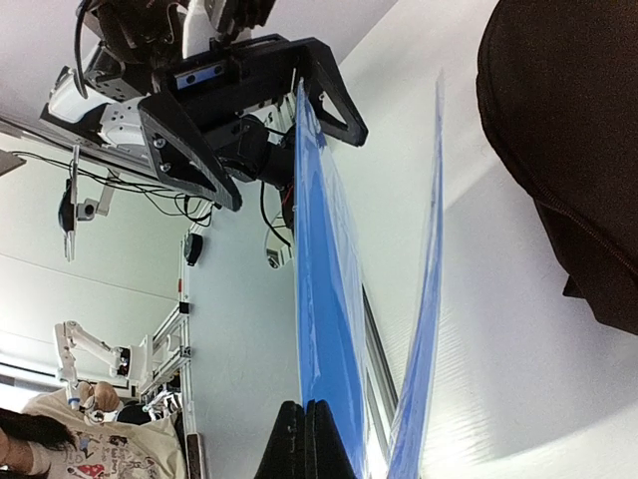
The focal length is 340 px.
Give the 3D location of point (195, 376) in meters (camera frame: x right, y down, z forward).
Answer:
(-0.252, 0.297, 0.680)

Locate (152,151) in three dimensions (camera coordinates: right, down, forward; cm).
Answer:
(-9.8, -5.5, 19.1)

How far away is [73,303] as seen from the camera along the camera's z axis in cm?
168.4

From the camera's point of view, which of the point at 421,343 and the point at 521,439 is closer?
the point at 521,439

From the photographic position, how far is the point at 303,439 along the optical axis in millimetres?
72

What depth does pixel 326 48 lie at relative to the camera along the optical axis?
0.22 meters

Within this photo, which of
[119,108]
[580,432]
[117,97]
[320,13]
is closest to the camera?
[580,432]

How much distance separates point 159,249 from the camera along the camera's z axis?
1.53 metres

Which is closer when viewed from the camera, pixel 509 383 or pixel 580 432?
pixel 580 432

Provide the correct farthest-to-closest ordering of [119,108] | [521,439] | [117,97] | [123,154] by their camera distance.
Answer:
1. [123,154]
2. [119,108]
3. [117,97]
4. [521,439]

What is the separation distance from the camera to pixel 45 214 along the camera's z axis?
119.5 centimetres

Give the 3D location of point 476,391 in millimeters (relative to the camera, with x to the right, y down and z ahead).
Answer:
(144, 132, 258)

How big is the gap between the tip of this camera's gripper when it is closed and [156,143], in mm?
169

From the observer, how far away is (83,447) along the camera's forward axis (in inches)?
27.04

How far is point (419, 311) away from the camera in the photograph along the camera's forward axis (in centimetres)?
33.0

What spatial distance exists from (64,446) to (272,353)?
0.75 m

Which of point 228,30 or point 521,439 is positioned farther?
point 521,439

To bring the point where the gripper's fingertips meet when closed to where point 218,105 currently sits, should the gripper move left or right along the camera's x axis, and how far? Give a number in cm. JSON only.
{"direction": "left", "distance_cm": 6.5}

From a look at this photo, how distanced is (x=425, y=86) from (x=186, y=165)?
33.8 cm

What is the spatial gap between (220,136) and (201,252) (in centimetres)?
63.3

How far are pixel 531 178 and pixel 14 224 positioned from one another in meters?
1.80

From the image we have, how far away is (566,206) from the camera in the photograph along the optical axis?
155 millimetres

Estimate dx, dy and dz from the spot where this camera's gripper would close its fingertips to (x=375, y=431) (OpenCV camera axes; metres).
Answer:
(0.064, 0.147, 0.221)

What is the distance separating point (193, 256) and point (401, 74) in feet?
2.07

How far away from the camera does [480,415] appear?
246 mm

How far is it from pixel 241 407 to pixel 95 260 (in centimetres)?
137.2

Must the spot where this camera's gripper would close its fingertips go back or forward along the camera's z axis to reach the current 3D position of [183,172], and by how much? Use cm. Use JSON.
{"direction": "forward", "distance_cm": 10.6}
